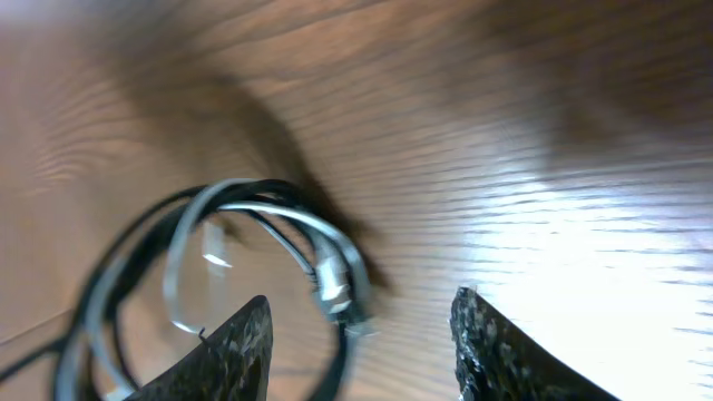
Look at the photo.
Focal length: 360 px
Operator: In this image, which is closer: the spot at (621, 125) or the spot at (477, 126)?
Robot: The spot at (621, 125).
Operator: What's the distance between the spot at (621, 125) and the spot at (262, 214)? (in cm)
Robot: Approximately 17.5 cm.
Operator: In this picture, how far from the camera is the spot at (230, 227)? (in cm)
Robot: Approximately 25.1 cm.
Operator: I need to know if the spot at (262, 214) is closer than 11 cm to the camera. Yes or no?
Robot: No.
Operator: From the camera's point of view, which is nearer: the spot at (634, 368) or the spot at (320, 240)?
Robot: The spot at (634, 368).
